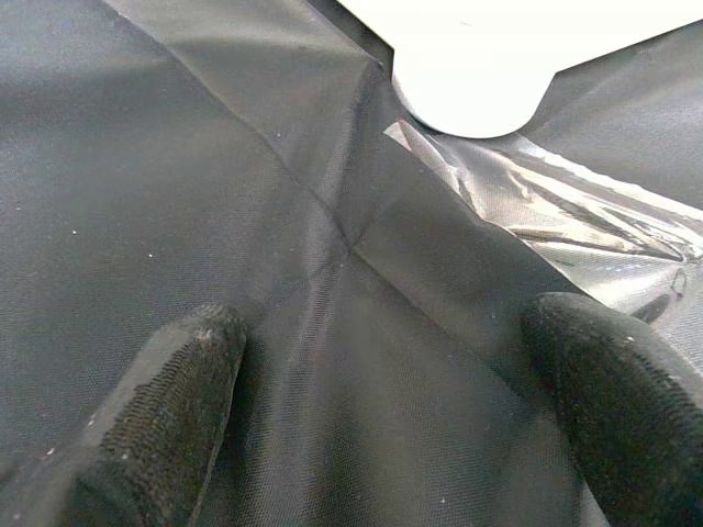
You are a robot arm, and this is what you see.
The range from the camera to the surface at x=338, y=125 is 0.14 m.
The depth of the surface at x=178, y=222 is 0.12 m.
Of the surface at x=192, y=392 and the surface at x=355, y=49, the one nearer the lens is the surface at x=192, y=392.
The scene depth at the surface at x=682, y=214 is 0.12 m.
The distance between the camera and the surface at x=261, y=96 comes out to 0.15 m.
